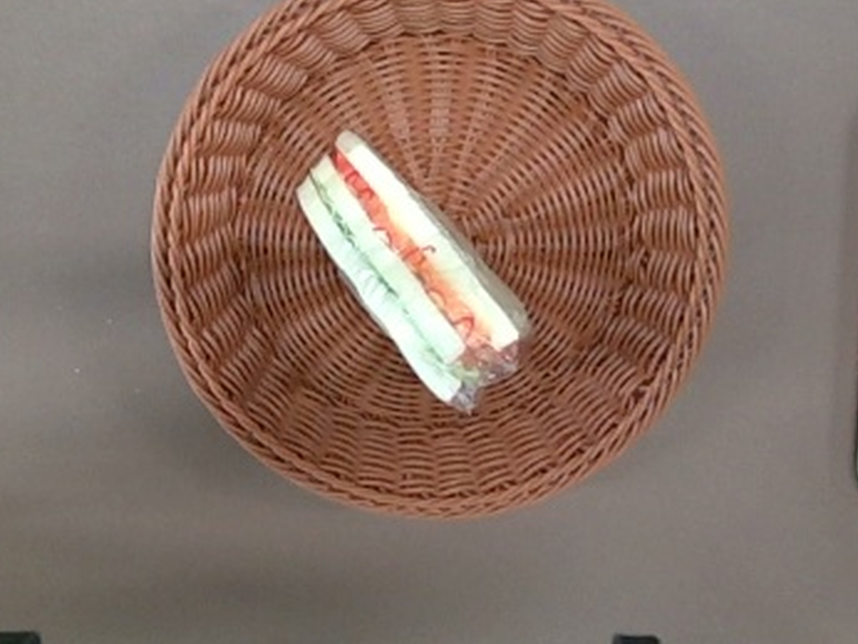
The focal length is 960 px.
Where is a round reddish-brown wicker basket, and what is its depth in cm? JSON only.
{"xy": [598, 107], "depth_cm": 51.0}
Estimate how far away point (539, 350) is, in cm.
55.1
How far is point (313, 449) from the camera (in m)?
0.530
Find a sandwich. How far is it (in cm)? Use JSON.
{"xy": [412, 268], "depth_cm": 45.4}
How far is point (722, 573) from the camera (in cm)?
61.0
